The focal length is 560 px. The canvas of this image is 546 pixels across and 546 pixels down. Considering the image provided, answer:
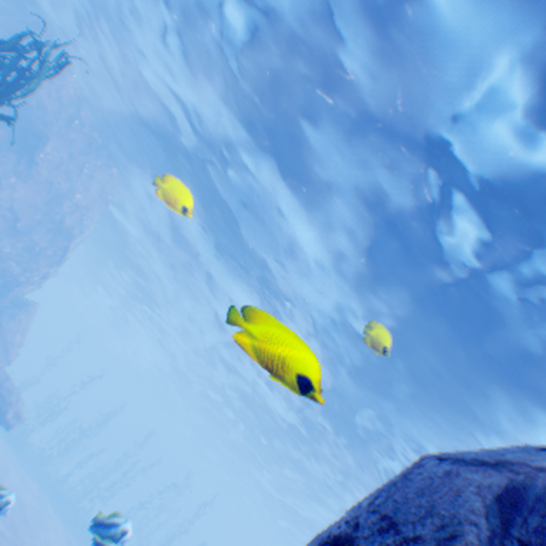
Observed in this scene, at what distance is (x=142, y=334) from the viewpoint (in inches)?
1947

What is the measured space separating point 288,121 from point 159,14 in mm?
5564

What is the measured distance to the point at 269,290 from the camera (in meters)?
22.5

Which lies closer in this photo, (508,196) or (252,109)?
(508,196)

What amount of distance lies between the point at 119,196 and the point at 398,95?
21.9m

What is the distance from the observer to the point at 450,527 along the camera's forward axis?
280 cm

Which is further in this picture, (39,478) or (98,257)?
(98,257)

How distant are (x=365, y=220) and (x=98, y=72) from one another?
14082 mm

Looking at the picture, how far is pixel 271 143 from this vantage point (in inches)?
641

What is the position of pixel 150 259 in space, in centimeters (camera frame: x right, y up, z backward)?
(-726, 78, -3307)

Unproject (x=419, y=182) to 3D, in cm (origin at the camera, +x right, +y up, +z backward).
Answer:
(329, 202, -1264)

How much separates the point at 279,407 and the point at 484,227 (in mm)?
20983

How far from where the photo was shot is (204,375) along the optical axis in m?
40.2

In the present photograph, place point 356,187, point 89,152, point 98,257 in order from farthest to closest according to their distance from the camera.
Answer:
point 98,257, point 89,152, point 356,187

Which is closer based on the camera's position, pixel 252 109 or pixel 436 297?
pixel 436 297

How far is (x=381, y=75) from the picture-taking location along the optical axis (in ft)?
38.5

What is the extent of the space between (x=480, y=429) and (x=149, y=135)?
643 inches

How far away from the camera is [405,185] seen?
1305 centimetres

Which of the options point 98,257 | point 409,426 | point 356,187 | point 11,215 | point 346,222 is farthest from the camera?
point 98,257

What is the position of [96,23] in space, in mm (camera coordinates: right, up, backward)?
(-6380, 8984, -20378)

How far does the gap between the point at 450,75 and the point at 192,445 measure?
6341 centimetres

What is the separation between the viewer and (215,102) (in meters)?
17.3

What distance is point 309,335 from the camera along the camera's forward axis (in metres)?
22.1
